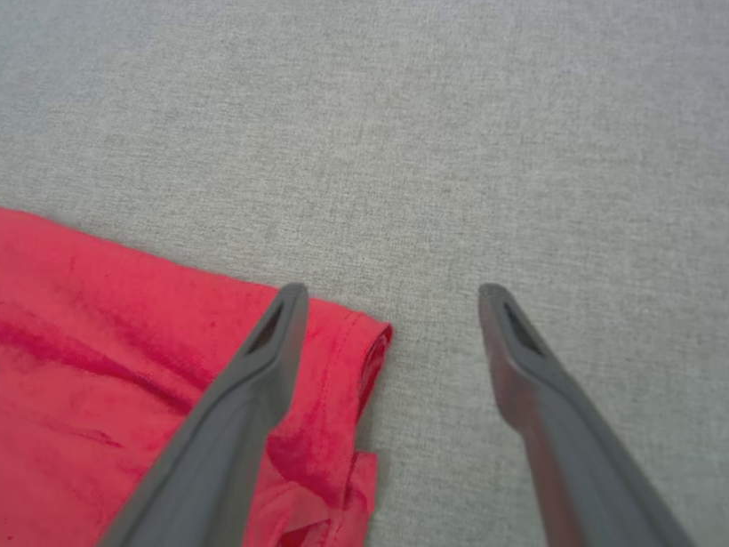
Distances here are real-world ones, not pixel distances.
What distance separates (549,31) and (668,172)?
0.097 m

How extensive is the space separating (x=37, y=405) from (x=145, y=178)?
0.115m

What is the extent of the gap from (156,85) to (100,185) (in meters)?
0.066

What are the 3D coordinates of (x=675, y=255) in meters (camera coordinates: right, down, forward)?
(0.126, -0.007, 0.167)

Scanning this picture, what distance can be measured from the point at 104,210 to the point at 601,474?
23.9cm

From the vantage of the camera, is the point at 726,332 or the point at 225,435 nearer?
the point at 225,435

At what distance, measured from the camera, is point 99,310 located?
0.640 feet

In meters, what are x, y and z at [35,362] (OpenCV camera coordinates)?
(-0.149, 0.040, 0.199)

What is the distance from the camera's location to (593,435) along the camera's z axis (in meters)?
0.068

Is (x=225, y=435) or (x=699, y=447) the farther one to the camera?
(x=699, y=447)

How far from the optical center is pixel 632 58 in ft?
0.664

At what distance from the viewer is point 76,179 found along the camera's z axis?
23.3cm

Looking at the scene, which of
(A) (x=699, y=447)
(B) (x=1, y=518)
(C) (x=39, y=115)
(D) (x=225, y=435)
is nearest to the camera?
(D) (x=225, y=435)

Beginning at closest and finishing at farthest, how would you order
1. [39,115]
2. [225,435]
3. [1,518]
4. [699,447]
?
[225,435] < [699,447] < [1,518] < [39,115]

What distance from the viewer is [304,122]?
0.719 ft

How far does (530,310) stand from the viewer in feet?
0.559

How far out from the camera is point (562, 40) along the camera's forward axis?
0.213 m

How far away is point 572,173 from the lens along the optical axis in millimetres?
186

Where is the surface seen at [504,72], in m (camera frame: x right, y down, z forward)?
(0.070, -0.100, 0.211)

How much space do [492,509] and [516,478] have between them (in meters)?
0.014

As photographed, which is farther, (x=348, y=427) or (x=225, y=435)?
(x=348, y=427)

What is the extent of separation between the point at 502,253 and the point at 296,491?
0.404 ft

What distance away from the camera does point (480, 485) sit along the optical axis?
6.17 inches
